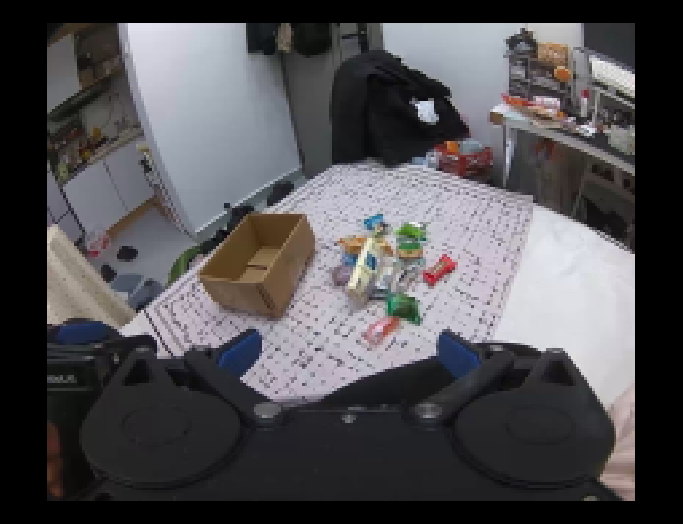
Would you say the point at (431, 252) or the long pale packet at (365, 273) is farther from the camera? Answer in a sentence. The point at (431, 252) is the farther one.
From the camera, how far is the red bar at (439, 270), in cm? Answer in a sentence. I'd estimate 46.6 cm.
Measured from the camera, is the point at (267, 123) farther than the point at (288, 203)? Yes.
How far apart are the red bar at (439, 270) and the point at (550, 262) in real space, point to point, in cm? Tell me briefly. Looks like 25.9 cm.
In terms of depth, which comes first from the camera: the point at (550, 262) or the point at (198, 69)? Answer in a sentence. Pretty sure it's the point at (550, 262).
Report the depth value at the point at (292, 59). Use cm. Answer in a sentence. The point at (292, 59) sits about 131.9 cm away.
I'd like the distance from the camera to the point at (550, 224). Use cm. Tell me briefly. 53.6 cm.
